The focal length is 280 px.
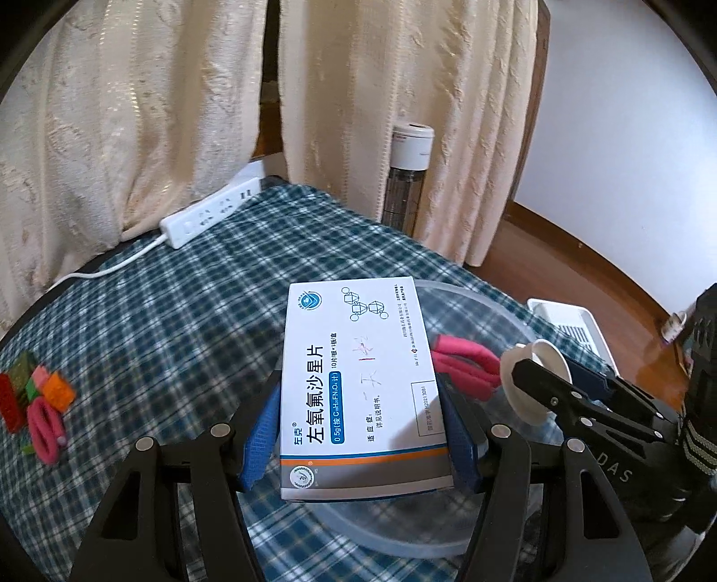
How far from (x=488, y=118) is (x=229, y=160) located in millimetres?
991

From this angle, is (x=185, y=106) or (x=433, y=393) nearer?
(x=433, y=393)

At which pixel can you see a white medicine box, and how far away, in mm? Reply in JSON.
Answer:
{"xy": [359, 385], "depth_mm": 105}

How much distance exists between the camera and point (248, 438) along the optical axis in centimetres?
7.1

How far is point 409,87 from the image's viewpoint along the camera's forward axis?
59.7 cm

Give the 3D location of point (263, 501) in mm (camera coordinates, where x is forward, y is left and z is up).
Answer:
(143, 65, -134)

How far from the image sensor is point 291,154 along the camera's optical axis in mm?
479

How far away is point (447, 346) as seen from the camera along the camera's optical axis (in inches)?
8.67

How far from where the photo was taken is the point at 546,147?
1620 millimetres

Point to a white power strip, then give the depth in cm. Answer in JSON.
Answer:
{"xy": [211, 220], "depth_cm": 37.2}

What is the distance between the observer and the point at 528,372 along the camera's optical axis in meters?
0.142

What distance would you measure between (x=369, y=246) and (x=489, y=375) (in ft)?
0.720

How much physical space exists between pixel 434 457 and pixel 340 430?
0.118 ft

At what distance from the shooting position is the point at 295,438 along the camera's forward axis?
9.1cm

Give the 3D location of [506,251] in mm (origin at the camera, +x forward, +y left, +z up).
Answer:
(1780, -1063, 380)

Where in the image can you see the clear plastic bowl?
(516,323)

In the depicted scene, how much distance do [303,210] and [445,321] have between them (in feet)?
0.930

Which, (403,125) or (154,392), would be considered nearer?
(154,392)

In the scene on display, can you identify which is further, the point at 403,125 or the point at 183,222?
the point at 403,125

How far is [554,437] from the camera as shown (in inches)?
6.92
